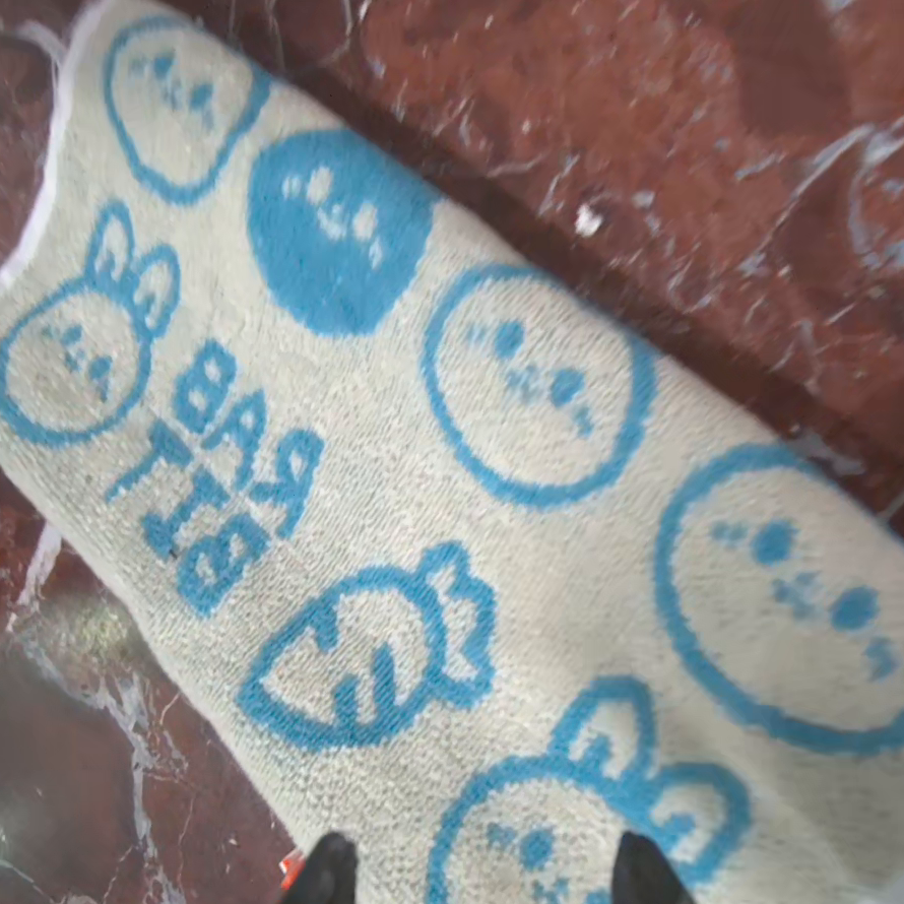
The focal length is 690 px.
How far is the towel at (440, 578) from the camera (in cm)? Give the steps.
Actual size ≈ 13.0 cm
Edge pixels: (269, 803), (629, 332)
Size in pixels = √((629 - 269)² + (803 - 332)²) = 593 px
Depth = focal length × actual size / size in pixels = 690 × 13.0 / 593 = 15.1 cm
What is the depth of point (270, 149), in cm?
16.4
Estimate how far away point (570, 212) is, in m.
0.157
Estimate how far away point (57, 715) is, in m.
0.223
